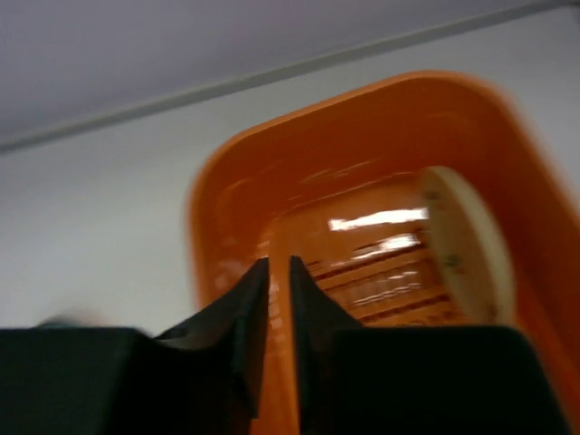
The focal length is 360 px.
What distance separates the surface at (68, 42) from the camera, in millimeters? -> 473 mm
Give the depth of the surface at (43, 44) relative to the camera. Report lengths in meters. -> 0.474 m
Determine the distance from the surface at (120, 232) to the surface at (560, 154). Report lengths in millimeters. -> 562 mm
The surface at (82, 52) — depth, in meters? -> 0.489 m
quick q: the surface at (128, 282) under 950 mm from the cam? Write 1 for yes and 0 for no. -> 1
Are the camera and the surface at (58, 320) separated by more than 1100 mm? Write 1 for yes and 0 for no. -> 0
